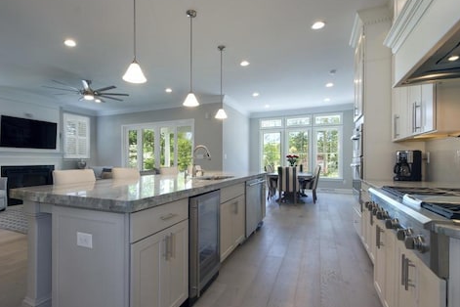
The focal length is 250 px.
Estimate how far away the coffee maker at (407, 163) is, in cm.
246.1
